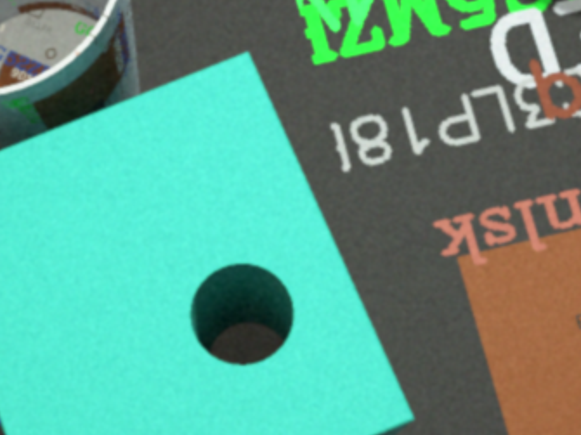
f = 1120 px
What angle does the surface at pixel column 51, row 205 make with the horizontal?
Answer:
approx. 0 degrees
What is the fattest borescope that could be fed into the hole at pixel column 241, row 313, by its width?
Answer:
approx. 22 mm
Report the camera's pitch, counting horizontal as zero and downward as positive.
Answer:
approx. 74 degrees
